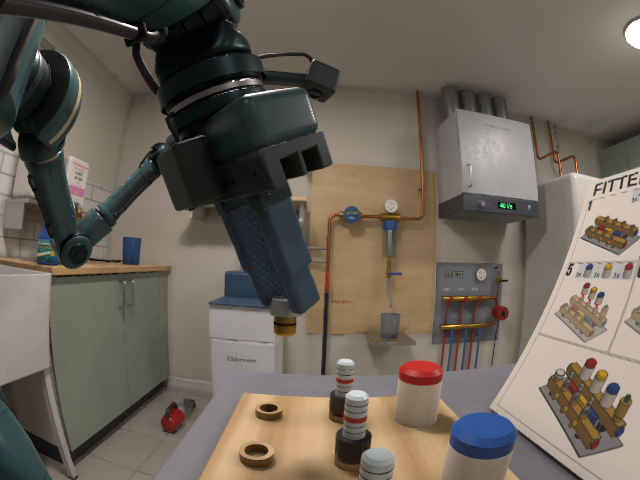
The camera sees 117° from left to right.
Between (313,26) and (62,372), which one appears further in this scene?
(313,26)

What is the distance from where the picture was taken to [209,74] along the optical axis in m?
0.142

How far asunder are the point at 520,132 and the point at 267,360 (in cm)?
205.3

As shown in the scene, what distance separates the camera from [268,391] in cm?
34.2

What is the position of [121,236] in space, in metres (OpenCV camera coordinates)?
(-1.427, -0.025, 1.953)

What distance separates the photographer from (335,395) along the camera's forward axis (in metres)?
0.265

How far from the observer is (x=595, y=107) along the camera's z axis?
1.647 metres

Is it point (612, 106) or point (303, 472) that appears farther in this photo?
point (612, 106)

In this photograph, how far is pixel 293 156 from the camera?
15.5cm

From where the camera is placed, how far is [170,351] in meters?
1.910

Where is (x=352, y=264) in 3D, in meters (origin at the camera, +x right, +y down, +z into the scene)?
(0.205, 0.154, 1.972)

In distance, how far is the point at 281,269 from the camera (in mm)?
189

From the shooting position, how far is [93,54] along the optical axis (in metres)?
1.419

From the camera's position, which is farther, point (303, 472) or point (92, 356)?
point (92, 356)

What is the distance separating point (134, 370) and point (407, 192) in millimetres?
1999

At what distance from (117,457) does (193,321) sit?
3.457 ft

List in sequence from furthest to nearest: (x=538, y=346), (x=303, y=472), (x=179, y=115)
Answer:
(x=538, y=346)
(x=303, y=472)
(x=179, y=115)

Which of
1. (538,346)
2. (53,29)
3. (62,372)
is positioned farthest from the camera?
(53,29)

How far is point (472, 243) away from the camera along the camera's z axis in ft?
6.610

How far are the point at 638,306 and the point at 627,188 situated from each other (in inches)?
5.67

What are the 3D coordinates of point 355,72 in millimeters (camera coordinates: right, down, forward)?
(235, -1107, 1870)

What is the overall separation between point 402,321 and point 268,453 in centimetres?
189.5

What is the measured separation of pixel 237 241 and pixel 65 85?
0.423 m
